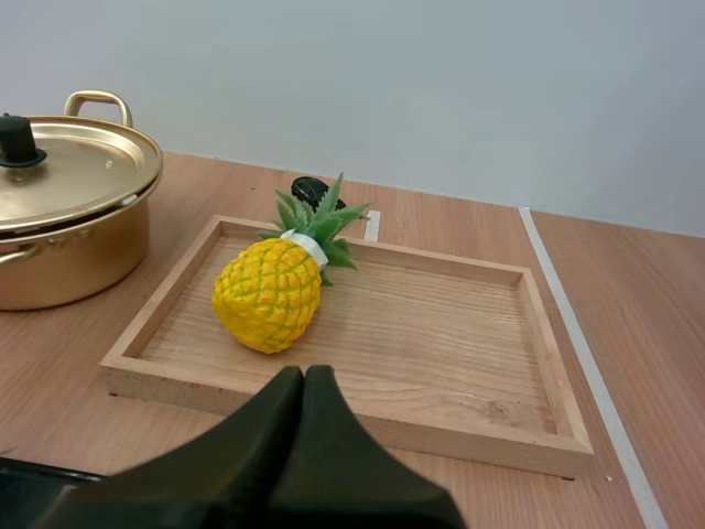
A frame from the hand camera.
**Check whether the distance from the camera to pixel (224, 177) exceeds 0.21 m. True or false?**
True

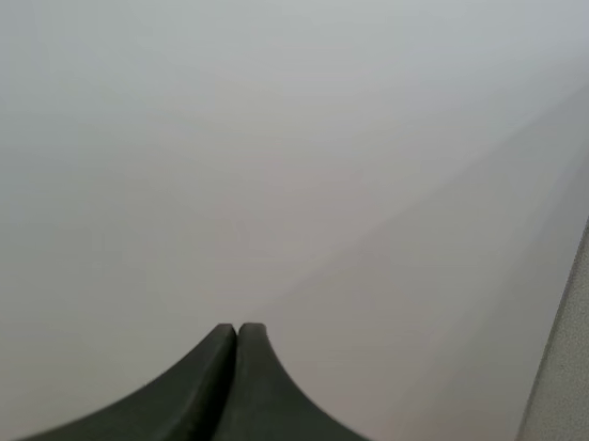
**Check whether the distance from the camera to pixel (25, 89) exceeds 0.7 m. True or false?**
False

